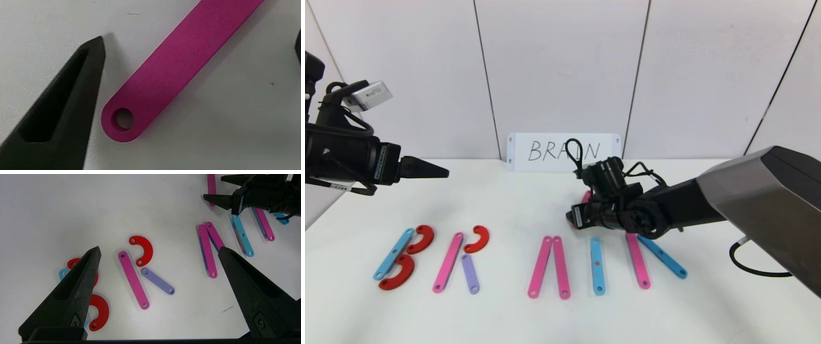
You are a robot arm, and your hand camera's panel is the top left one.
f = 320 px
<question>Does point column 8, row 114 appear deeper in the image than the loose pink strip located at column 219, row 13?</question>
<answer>Yes</answer>
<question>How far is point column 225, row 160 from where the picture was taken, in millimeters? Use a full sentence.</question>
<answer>Seen from the camera, point column 225, row 160 lies at a depth of 124 millimeters.</answer>
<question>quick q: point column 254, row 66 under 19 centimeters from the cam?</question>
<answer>Yes</answer>
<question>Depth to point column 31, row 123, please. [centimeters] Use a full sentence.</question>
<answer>The camera is separated from point column 31, row 123 by 9.0 centimeters.</answer>
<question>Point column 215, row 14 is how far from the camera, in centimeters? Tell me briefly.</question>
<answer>Point column 215, row 14 is at a depth of 11.8 centimeters.</answer>
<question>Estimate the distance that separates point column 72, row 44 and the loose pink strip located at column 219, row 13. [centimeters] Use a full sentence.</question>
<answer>The distance separating point column 72, row 44 and the loose pink strip located at column 219, row 13 is roughly 6.2 centimeters.</answer>
